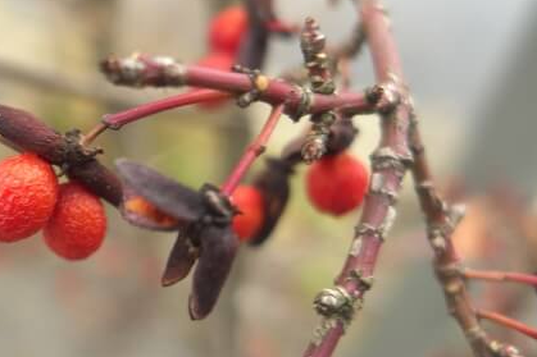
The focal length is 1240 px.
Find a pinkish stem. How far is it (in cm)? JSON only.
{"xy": [160, 106], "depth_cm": 9.0}
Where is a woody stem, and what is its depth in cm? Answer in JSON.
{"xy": [253, 151], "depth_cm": 9.5}
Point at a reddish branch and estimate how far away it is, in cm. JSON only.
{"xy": [242, 85], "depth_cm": 9.2}
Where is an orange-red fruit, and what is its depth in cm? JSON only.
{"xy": [17, 197], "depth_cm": 9.6}
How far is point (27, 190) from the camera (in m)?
0.096
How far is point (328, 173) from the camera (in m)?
0.116
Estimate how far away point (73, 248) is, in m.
0.100
